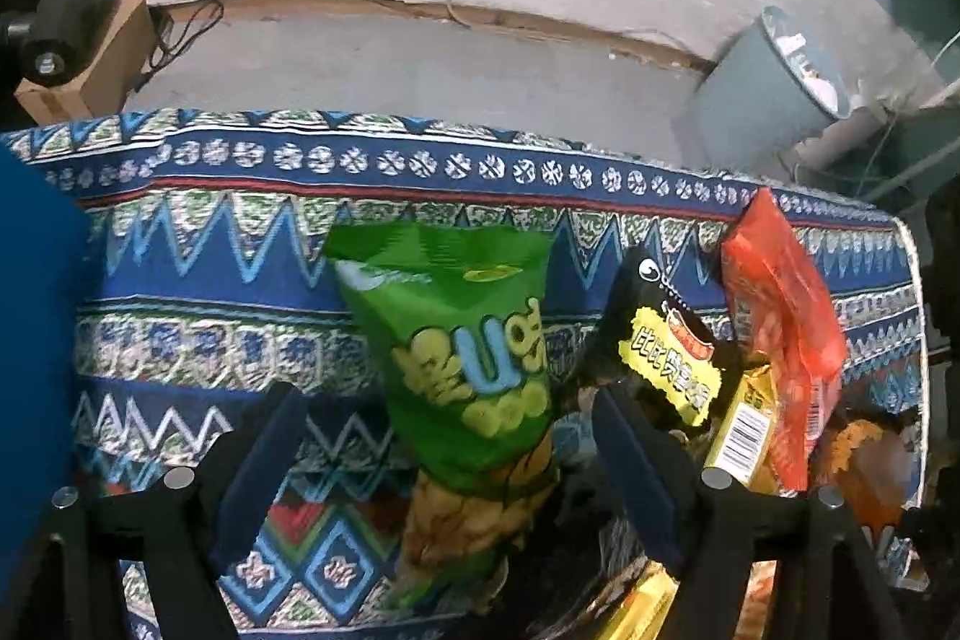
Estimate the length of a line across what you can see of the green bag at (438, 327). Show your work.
Real span ≈ 7.6 cm
Endpoints: (438, 227), (439, 482)
Apparent span = √((439 − 438)² + (482 − 227)²) = 255 px
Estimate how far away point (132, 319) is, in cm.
14.0
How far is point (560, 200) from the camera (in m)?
0.191
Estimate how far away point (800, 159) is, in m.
0.802
